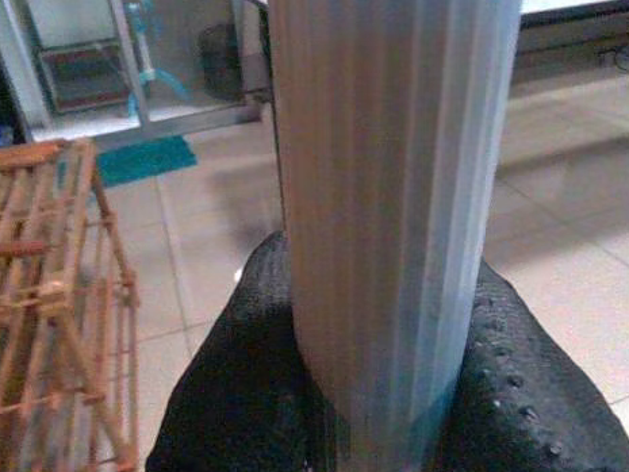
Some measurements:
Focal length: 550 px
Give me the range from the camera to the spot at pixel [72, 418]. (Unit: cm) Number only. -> 111.0
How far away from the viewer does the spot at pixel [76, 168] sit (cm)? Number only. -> 107.3
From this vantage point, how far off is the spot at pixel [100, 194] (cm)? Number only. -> 122.2
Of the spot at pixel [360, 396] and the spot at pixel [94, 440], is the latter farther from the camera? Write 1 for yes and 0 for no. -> 1
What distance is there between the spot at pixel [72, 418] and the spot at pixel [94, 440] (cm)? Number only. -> 8.3
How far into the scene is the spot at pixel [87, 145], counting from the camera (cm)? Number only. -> 114.4
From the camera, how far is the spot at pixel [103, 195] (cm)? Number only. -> 122.7
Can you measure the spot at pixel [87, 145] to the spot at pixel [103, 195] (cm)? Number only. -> 12.9
